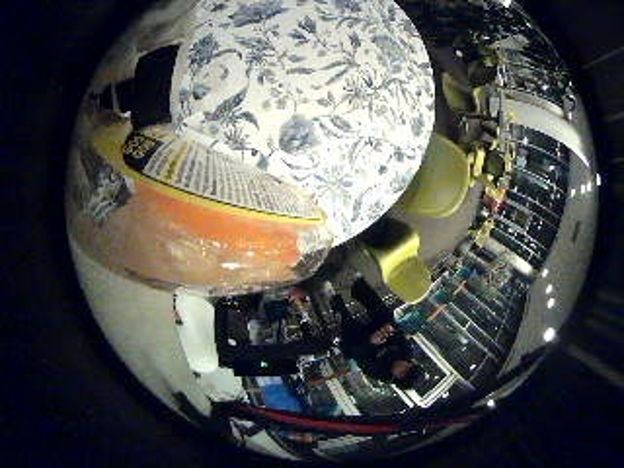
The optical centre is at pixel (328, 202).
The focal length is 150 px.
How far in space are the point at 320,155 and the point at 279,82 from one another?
0.173 m

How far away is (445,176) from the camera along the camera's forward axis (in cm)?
63.1

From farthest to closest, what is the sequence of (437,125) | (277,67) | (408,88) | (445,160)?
(437,125), (445,160), (408,88), (277,67)

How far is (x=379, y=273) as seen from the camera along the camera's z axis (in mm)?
2186

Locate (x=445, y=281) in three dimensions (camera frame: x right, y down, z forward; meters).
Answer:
(2.915, 2.228, 2.804)

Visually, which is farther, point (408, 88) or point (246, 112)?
point (408, 88)

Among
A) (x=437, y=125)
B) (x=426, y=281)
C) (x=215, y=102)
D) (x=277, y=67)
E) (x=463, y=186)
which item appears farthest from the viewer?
(x=437, y=125)

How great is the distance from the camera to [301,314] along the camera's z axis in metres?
1.160

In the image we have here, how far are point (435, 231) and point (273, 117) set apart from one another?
312.6 cm

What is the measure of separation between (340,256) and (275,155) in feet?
5.353

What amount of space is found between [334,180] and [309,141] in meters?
0.110

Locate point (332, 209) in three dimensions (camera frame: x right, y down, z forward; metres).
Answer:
(0.000, 0.037, 0.381)

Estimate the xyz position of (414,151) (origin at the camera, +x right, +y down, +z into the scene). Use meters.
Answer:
(0.266, -0.144, 0.427)

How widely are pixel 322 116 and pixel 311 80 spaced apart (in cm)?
7.9

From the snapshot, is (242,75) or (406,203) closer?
(242,75)

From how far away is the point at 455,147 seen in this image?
588 mm

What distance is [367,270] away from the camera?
2.014m

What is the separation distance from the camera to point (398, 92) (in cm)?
33.4

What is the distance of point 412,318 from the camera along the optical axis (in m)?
2.238

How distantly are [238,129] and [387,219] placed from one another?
5.811 feet

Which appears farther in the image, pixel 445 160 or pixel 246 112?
pixel 445 160

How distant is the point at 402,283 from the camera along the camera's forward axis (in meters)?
1.348

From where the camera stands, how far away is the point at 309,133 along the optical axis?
0.291 m
